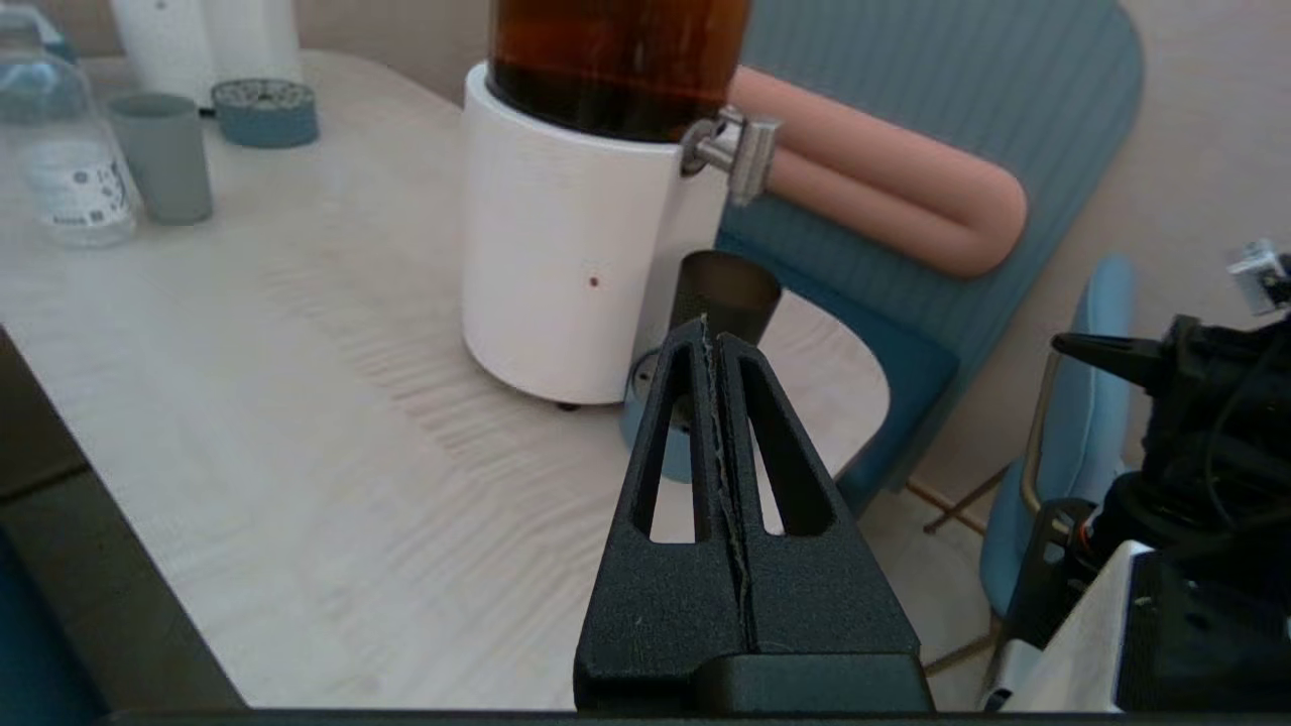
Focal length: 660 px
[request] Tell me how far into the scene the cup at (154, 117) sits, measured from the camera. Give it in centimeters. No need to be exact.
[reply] 66
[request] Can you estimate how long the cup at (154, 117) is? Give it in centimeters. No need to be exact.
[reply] 13
